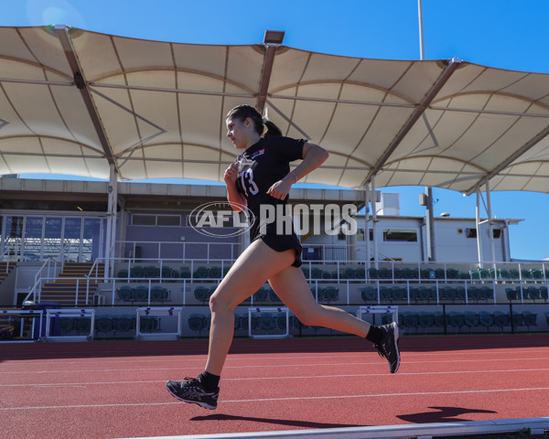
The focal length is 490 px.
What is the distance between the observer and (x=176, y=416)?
3.10 meters

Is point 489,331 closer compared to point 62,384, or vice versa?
point 62,384

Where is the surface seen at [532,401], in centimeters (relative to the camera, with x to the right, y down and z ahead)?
(190, 134, 357)

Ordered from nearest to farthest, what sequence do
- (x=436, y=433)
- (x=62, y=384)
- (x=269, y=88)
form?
1. (x=436, y=433)
2. (x=62, y=384)
3. (x=269, y=88)

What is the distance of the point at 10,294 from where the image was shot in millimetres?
20953

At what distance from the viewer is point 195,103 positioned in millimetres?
16078

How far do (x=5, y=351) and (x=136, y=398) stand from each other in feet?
24.3

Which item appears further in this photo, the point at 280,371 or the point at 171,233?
the point at 171,233

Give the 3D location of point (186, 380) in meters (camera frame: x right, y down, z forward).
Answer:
(-0.55, 1.00, 3.01)

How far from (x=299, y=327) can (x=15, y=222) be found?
15982 millimetres

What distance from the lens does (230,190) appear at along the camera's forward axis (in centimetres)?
328

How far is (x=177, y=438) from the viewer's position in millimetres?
2127

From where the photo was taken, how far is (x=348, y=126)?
58.3ft

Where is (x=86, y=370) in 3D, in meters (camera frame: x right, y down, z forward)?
(-2.41, 1.94, 6.21)

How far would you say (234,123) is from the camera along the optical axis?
3.33 meters

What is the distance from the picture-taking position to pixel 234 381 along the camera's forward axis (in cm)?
490

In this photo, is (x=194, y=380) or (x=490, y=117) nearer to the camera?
(x=194, y=380)

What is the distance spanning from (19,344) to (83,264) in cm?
1019

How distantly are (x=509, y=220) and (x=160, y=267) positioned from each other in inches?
1010

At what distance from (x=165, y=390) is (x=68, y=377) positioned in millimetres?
1911

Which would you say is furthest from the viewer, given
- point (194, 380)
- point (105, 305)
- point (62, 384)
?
point (105, 305)

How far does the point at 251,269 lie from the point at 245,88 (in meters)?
13.0

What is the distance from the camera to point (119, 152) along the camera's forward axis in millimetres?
19109
